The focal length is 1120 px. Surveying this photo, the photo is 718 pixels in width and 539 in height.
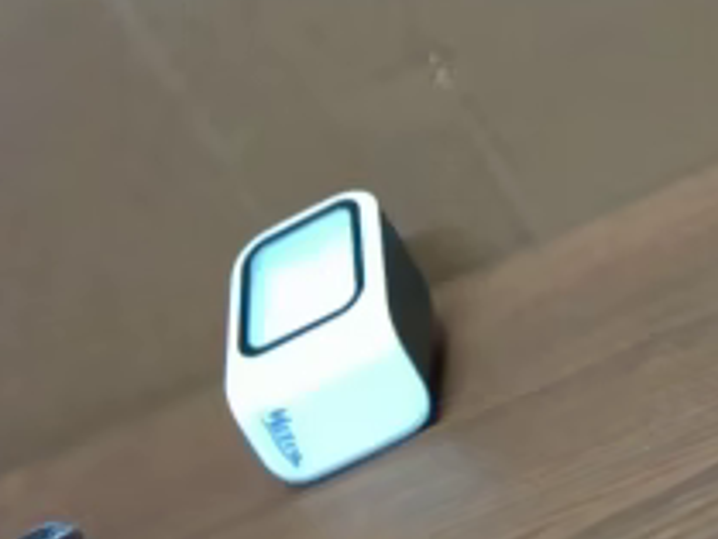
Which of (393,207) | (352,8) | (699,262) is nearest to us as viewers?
(699,262)

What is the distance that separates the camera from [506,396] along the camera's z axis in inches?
21.27

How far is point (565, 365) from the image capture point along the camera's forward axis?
53.2 cm

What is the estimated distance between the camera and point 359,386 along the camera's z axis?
0.55 m

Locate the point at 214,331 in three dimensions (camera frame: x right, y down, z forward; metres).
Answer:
(-0.088, 0.039, 0.774)

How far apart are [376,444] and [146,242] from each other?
25.5cm

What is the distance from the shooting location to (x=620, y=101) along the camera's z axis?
0.62 m

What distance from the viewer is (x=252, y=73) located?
0.68 metres

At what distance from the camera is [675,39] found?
59.7cm

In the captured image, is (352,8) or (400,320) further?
(352,8)

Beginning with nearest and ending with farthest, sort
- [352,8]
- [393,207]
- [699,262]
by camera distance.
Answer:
1. [699,262]
2. [352,8]
3. [393,207]

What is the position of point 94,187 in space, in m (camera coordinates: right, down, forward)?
(-0.156, -0.052, 0.742)

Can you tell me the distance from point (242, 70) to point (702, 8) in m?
0.27

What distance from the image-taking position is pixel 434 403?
0.58 m

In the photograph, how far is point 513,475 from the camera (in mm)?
483

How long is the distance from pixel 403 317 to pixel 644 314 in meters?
0.12

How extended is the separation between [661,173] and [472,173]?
11.3 centimetres

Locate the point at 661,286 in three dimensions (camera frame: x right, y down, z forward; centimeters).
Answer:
(14.9, 1.0, 54.1)

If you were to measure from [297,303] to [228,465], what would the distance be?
121 mm

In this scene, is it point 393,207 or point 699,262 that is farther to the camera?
point 393,207

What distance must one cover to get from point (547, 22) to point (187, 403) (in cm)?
34.3

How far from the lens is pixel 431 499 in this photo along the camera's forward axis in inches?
19.87
